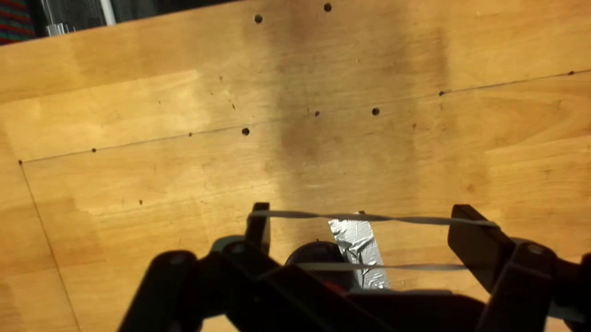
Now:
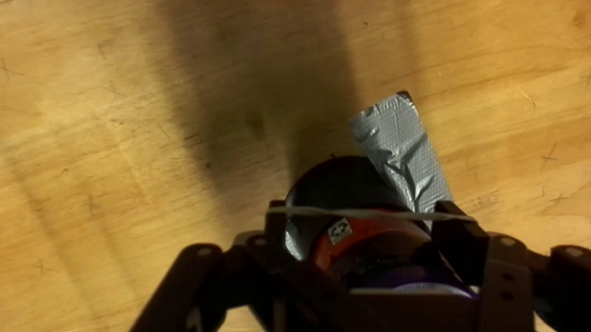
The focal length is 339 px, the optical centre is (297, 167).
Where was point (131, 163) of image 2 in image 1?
[206, 225]
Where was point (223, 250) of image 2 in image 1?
on the gripper
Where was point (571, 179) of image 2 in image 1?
[466, 280]
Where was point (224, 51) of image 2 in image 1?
[266, 176]
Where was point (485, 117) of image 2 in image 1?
[411, 234]
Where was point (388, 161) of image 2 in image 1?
[349, 249]
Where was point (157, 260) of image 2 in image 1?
hidden
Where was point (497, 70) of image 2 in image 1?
[420, 208]
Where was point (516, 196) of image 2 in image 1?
[429, 283]
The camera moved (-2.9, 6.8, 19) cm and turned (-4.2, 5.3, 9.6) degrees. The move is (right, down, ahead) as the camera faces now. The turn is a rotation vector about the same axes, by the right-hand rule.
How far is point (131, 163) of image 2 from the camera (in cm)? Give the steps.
Match in image 1: (206, 225)
Lens distortion: small
Corrected for the turn = (206, 225) rotated by (4.2, -5.3, -9.6) degrees = (182, 218)
Shift in y = 218 - 163 = 55 px
Pixels from centre = 218 - 167 = 51 px
Depth = (focal length · move down - pixels from centre · move ahead) / shift = (339 · 6.8 - 51 · 19) / 55 = (2305.2 - 969) / 55 = 1336.2 / 55 = 24.3 cm
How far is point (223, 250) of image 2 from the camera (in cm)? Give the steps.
Match in image 1: it moves with the camera, so can't triangulate
Depth ≈ 11.2 cm
